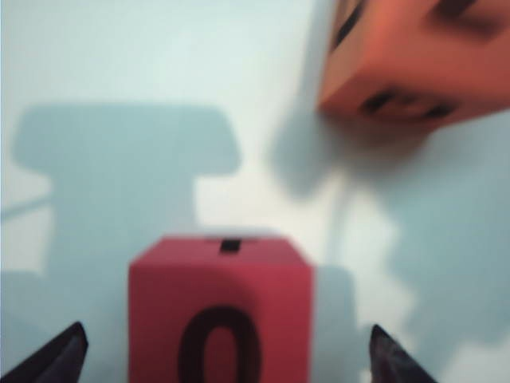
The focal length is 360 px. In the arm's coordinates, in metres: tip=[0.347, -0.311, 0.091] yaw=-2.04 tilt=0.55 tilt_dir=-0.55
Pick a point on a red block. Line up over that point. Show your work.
Red block: pixel (220, 307)
Going straight down, the gripper lands at: (226, 333)
Offset right in the picture: about -0.002 m
Offset up in the picture: about 0.007 m
Picture right, in the arm's axes = (cos(yaw), sin(yaw)) = (cos(-2.04), sin(-2.04)) = (-0.452, -0.892)
Picture up, in the arm's axes = (-sin(yaw), cos(yaw)) = (0.892, -0.452)
Move = offset right * picture right + offset up * picture up = -0.002 * (-0.452, -0.892) + 0.007 * (0.892, -0.452) = (0.007, -0.001) m
Goal = tip + move = (0.347, -0.311) + (0.007, -0.001) = (0.354, -0.312) m
Distance to move = sqrt(0.007^2 + (-0.001)^2) = 0.007 m
Lined up to begin with (within 0.02 m)? 0.007 < 0.02, so yes
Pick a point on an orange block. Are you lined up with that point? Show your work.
Orange block: pixel (413, 63)
Going straight down, the gripper lands at: (226, 333)
Offset right in the picture: about 0.047 m
Offset up in the picture: about 0.073 m
Picture right, in the arm's axes = (cos(yaw), sin(yaw)) = (cos(-2.04), sin(-2.04)) = (-0.452, -0.892)
Picture up, in the arm's axes = (-sin(yaw), cos(yaw)) = (0.892, -0.452)
Move = offset right * picture right + offset up * picture up = 0.047 * (-0.452, -0.892) + 0.073 * (0.892, -0.452) = (0.044, -0.075) m
Goal = tip + move = (0.347, -0.311) + (0.044, -0.075) = (0.391, -0.386) m
Distance to move = sqrt(0.044^2 + (-0.075)^2) = 0.087 m
Lined up (within 0.02 m)? 0.087 >= 0.02, so no
